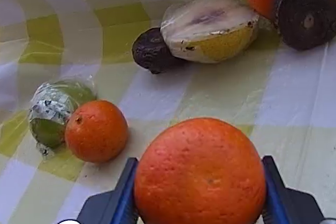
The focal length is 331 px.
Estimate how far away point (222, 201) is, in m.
0.090
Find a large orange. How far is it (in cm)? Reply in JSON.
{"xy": [200, 183], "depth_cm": 9.1}
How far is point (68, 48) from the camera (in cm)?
32.4
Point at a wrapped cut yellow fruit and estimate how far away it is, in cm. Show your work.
Pixel: (211, 29)
Edges: (166, 45), (257, 15)
Span in the image = sqrt((257 - 166)^2 + (45 - 15)^2) = 96 px
Actual span: about 5.9 cm
Distance from the camera = focal length * actual span / span in the image = 331 * 5.9 / 96 = 20.3 cm
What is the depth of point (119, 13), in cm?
27.6
